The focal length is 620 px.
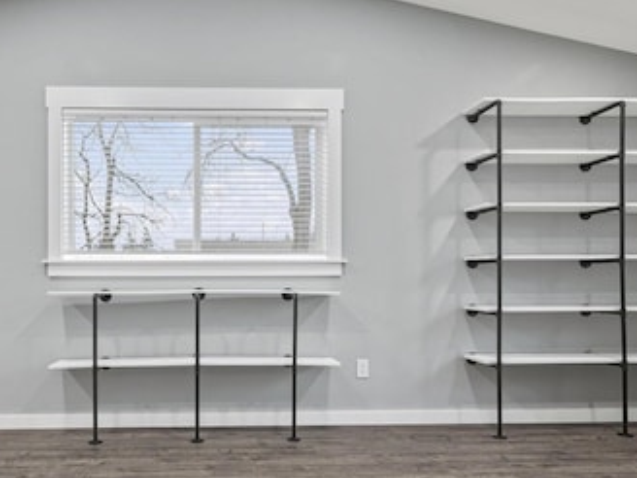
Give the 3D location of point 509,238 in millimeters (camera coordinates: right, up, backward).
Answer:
(1235, -9, -4340)

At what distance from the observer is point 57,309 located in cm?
378

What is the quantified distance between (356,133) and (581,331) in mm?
1998

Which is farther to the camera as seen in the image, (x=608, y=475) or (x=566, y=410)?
(x=566, y=410)

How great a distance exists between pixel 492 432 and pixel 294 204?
6.30ft

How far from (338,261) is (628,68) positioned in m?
2.35

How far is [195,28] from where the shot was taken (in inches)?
161

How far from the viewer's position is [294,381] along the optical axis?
12.1 ft

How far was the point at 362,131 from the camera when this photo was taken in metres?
4.24

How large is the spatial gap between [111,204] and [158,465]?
5.68ft

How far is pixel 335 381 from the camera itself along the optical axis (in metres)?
4.08

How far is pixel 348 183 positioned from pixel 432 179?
56cm

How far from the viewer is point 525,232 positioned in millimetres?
4361

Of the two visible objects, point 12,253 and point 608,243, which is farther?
point 608,243

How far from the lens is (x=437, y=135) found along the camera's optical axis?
4330 mm

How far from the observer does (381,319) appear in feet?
13.7

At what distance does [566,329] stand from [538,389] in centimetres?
44

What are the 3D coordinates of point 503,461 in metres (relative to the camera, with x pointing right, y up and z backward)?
(0.97, -1.19, -3.39)

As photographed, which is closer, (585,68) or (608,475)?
(608,475)

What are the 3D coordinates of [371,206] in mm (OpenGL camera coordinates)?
(330, 200, -4209)

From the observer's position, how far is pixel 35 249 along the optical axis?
3789 mm
